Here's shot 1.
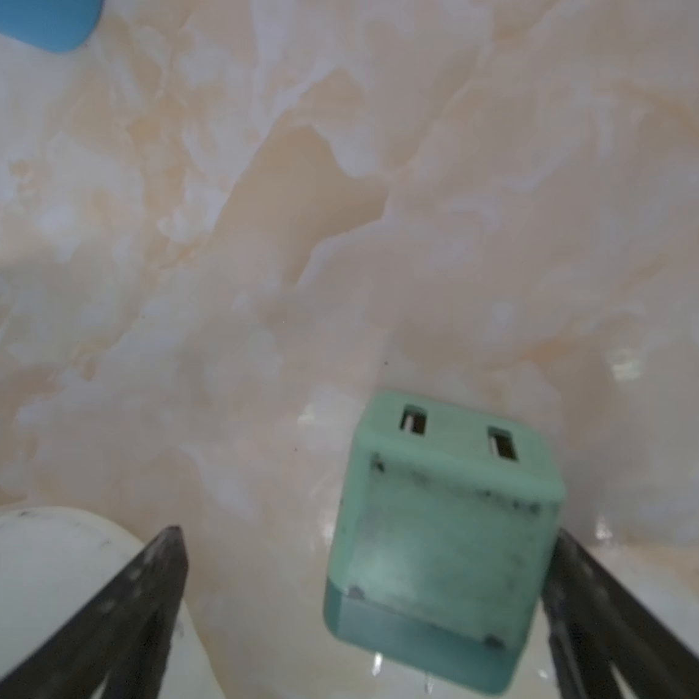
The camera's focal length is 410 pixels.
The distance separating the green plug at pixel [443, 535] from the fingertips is 2.9 cm.
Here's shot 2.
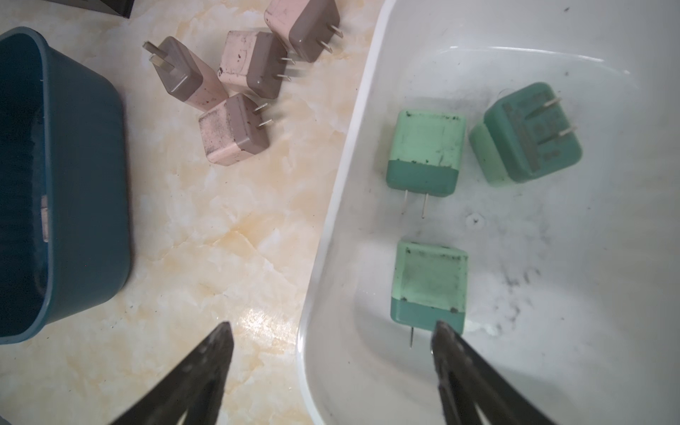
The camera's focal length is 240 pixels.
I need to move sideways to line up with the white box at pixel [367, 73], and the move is 1.6 cm to the right.
